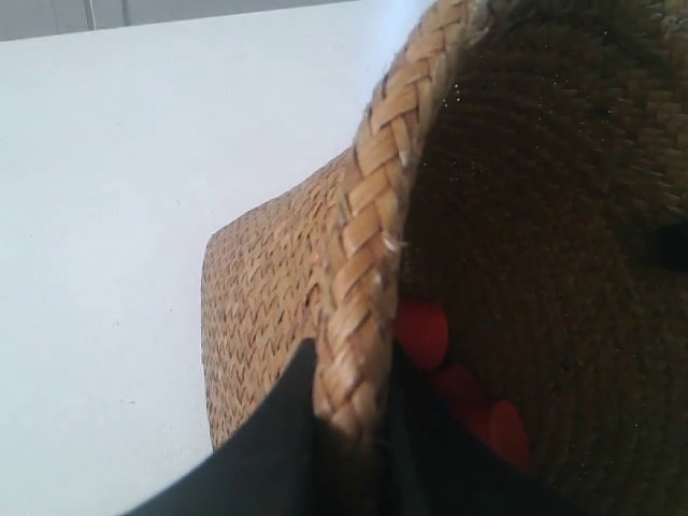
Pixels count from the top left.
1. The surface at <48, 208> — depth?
46.1 cm
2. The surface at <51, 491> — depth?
32.8 cm
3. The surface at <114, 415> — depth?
36.4 cm
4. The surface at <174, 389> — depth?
38.3 cm
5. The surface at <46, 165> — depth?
49.0 cm
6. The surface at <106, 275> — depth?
43.1 cm
